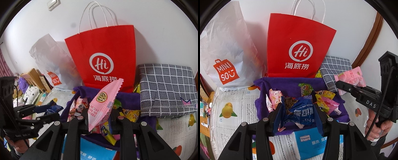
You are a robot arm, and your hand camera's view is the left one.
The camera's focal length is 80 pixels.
depth separation the red paper bag at (105, 51) to the surface at (44, 90): 44 cm
straight-line distance the surface at (69, 70) to the red paper bag at (105, 51): 20 cm
more distant: the surface at (104, 37) or the surface at (79, 112): the surface at (79, 112)
farther from camera (the surface at (151, 118) vs the surface at (99, 80)): the surface at (99, 80)
sensor-to-surface at (69, 70) distance: 33 cm
the surface at (92, 110) camera distance: 8 cm
point-to-point distance the surface at (44, 90)–the surface at (151, 118): 90 cm
the surface at (79, 112)–the surface at (99, 80) distance: 15 cm
